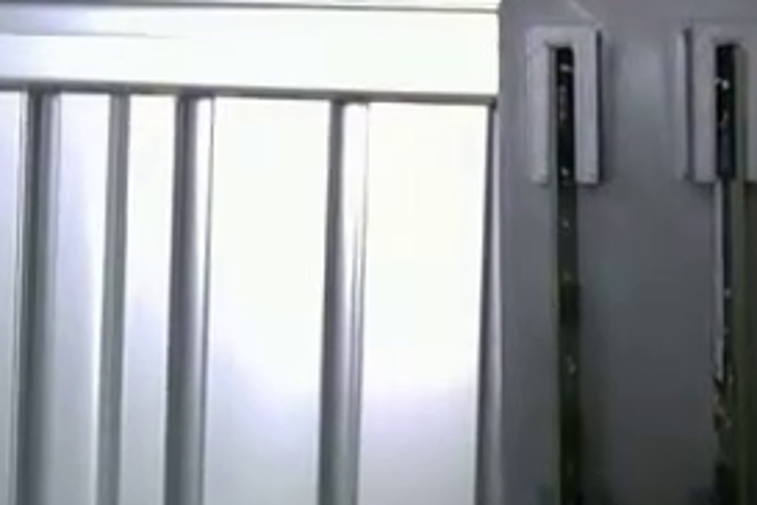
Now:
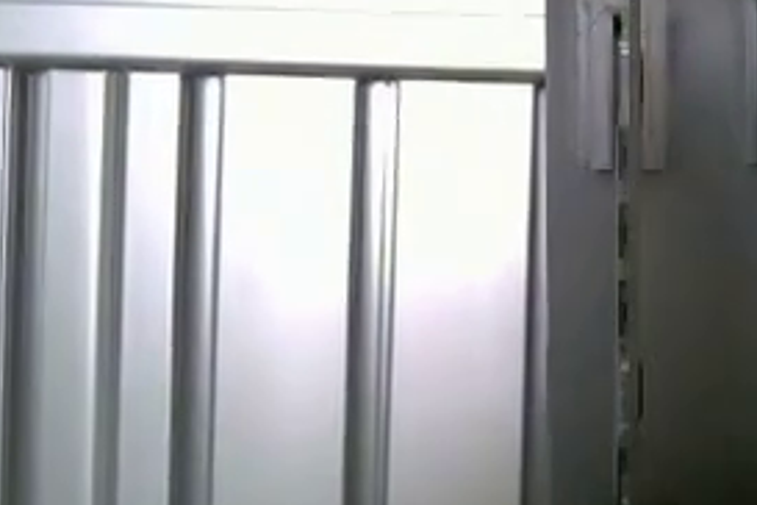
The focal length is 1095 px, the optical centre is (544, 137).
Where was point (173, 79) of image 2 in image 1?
[169, 101]
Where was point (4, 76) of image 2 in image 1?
[20, 99]
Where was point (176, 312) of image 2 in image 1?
[171, 308]
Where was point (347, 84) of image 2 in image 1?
[324, 106]
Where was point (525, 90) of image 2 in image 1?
[481, 111]
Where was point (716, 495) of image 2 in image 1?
[648, 472]
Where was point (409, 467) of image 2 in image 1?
[377, 447]
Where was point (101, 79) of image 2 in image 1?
[105, 101]
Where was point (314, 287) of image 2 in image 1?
[294, 286]
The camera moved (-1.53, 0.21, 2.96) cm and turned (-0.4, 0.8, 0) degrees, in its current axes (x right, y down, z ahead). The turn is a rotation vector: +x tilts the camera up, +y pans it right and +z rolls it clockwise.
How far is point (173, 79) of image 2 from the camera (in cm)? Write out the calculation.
Same point in image 1: (169, 101)
Lens distortion: small
Corrected for the turn = (169, 101) rotated by (0.4, -0.8, 0) degrees = (152, 93)
Parallax in x = 152 − 173 = -21 px
Pixels from centre = 152 − 544 = -392 px
Depth = (focal length × move right − pixels from centre × move ahead) ÷ parallax = (1095 × (-1.53) − (-392) × 2.96) ÷ (-21) = (-1675.35 − (-1160.32)) ÷ (-21) = -515.03 ÷ (-21) = 24.5 cm
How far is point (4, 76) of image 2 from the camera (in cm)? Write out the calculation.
Same point in image 1: (20, 99)
Lens distortion: small
Corrected for the turn = (20, 99) rotated by (0.4, -0.8, 0) degrees = (1, 91)
Parallax in y = 91 − 76 = 15 px
Pixels from centre = 91 − 137 = -46 px
Depth = (focal length × move down − pixels from centre × move ahead) ÷ parallax = (1095 × 0.21 − (-46) × 2.96) ÷ 15 = (229.95 − (-136.16)) ÷ 15 = 366.11 ÷ 15 = 24.4 cm
